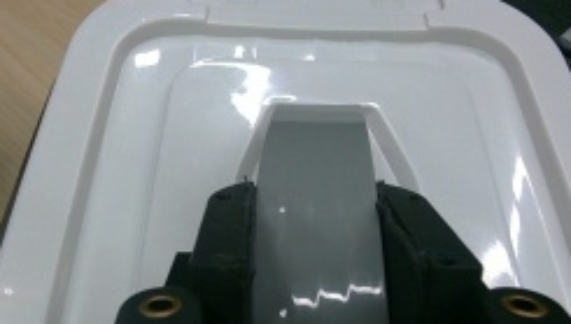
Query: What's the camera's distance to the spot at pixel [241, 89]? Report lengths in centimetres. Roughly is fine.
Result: 17 cm
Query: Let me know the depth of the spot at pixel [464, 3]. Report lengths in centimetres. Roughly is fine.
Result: 19 cm
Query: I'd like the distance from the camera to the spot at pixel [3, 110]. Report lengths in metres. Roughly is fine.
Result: 0.37 m
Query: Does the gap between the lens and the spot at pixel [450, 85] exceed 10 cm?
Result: yes
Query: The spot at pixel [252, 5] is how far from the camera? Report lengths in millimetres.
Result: 186 mm
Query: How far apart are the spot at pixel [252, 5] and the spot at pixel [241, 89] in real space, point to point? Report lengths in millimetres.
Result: 37 mm
